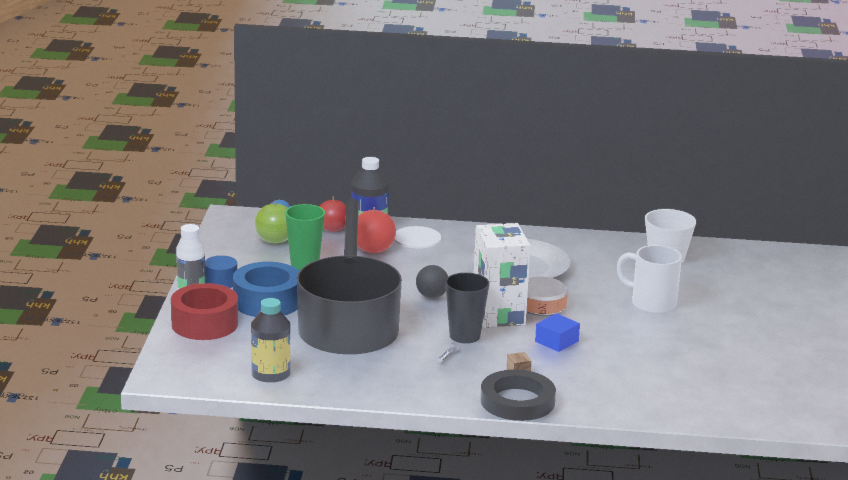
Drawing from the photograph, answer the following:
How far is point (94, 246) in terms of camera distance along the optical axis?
4761 millimetres

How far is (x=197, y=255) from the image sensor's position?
3.072m

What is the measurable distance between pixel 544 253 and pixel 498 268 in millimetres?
301

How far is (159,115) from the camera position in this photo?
18.373ft

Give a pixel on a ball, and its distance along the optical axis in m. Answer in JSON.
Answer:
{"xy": [431, 281], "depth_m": 3.101}

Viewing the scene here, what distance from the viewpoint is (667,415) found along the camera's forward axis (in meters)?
2.807

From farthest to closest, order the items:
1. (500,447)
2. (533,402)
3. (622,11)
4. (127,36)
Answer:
1. (622,11)
2. (127,36)
3. (500,447)
4. (533,402)

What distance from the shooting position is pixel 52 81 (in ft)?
19.137

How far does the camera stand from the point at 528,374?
285.9 centimetres

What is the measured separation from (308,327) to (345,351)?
72 mm

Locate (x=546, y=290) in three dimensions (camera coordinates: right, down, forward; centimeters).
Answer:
(20.6, 8.5, 309.9)

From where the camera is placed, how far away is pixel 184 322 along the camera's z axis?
9.743 feet

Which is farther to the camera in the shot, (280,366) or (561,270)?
(561,270)

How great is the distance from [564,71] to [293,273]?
820mm

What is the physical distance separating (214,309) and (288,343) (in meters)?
0.181

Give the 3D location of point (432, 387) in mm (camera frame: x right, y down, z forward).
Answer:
(13, 229, 2861)

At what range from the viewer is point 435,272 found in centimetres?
310.6

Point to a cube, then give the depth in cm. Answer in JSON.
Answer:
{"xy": [518, 361], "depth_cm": 288.4}

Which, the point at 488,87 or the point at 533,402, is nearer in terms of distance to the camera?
the point at 533,402
